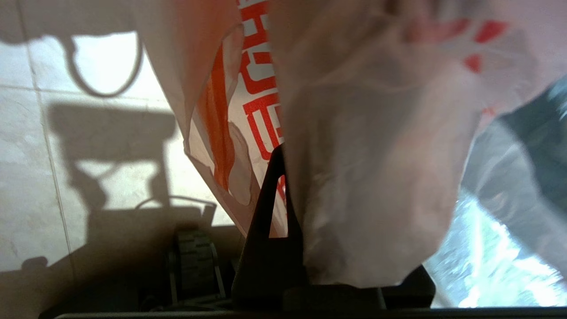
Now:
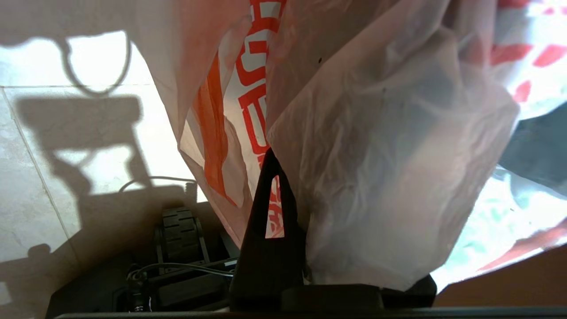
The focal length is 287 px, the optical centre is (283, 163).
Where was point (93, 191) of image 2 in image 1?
[107, 206]
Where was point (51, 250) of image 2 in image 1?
[48, 263]
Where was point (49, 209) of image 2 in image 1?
[57, 220]
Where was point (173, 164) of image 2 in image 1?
[197, 185]
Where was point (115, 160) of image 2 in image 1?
[138, 176]
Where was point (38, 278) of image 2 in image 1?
[26, 292]
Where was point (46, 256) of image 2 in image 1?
[40, 269]
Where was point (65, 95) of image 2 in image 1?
[103, 105]
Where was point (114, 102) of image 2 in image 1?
[151, 117]
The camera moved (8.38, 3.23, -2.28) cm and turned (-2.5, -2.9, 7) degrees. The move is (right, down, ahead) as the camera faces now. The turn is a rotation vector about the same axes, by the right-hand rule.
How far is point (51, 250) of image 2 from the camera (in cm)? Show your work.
Same point in image 1: (48, 263)
Lens distortion: small
With the camera's turn undone = (48, 263) rotated by (2.5, 2.9, -7) degrees = (87, 271)
Parallax in x = 87 - 51 = 36 px
Pixels from centre = 87 - 283 = -196 px
Depth = (focal length * move right - pixels from centre * move ahead) / parallax = (287 * 8.38 - (-196) * (-2.28)) / 36 = (2405.06 - 446.88) / 36 = 1958.18 / 36 = 54.4 cm
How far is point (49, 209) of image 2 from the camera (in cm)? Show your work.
Same point in image 1: (57, 220)
Lens distortion: small
With the camera's turn undone = (57, 220) rotated by (2.5, 2.9, -7) degrees = (89, 230)
Parallax in x = 89 - 49 = 40 px
Pixels from centre = 89 - 283 = -194 px
Depth = (focal length * move right - pixels from centre * move ahead) / parallax = (287 * 8.38 - (-194) * (-2.28)) / 40 = (2405.06 - 442.32) / 40 = 1962.74 / 40 = 49.1 cm
